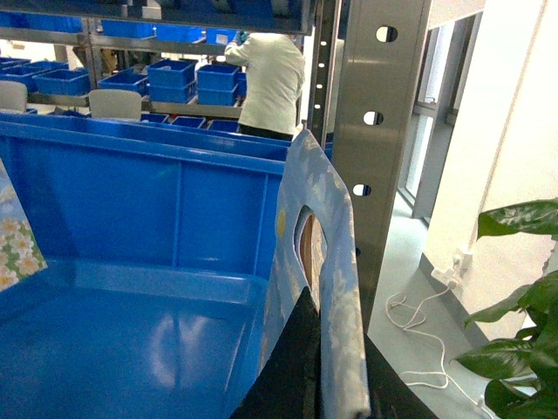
Report the depth difference of the point at column 119, row 278 with respect to the point at column 143, row 401. [meters] Roughly is fine.
0.14 m.
Figure out the depth difference between the point at column 474, row 79 and the closer point at column 206, row 283
[meters] Roughly is fine.
1.03 m.
Depth difference? the point at column 158, row 165 vs. the point at column 345, row 56. [meters] Roughly is fine.
0.16 m.
Depth to the point at column 257, row 228, please. [meters] Roughly is fine.
0.41 m.
Say how far the point at column 257, row 228 is from the point at column 119, row 278. [meters] Roughly is fine.
0.17 m.
